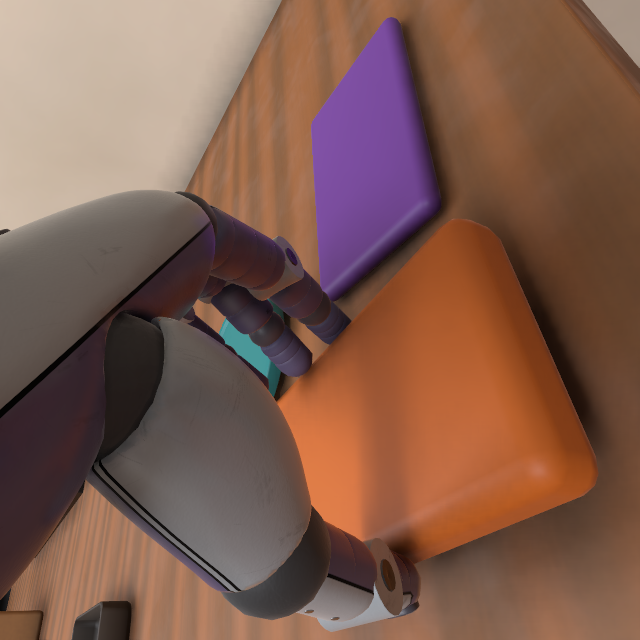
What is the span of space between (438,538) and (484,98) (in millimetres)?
180

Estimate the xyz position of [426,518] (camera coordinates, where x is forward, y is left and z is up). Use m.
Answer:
(0.139, -0.029, -0.054)

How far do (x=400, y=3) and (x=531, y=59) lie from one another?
0.466 ft

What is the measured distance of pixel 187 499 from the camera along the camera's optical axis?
82mm

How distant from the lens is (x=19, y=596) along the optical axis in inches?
49.43

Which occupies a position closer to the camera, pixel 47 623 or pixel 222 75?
pixel 222 75

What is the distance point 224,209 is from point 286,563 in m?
0.47

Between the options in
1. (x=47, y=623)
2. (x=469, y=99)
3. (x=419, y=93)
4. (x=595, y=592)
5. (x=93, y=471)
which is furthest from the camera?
(x=47, y=623)

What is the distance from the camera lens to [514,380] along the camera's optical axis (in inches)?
4.96

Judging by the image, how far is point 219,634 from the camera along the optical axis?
0.31m

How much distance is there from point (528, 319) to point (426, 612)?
0.11m

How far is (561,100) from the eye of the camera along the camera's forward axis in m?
0.18

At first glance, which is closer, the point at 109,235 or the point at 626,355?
the point at 109,235

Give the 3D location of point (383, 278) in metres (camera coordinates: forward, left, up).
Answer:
(0.253, -0.031, 0.021)

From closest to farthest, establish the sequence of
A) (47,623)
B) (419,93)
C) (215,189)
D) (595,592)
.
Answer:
(595,592), (419,93), (215,189), (47,623)

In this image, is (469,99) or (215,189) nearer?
(469,99)

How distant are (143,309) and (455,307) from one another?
3.59 inches

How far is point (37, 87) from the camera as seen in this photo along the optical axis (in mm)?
589

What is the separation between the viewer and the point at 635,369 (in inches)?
5.51

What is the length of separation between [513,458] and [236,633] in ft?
0.81

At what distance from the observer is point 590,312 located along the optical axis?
0.509 ft

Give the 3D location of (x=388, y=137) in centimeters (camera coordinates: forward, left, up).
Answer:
(25.9, -3.5, 9.2)

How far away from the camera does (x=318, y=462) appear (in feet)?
0.64
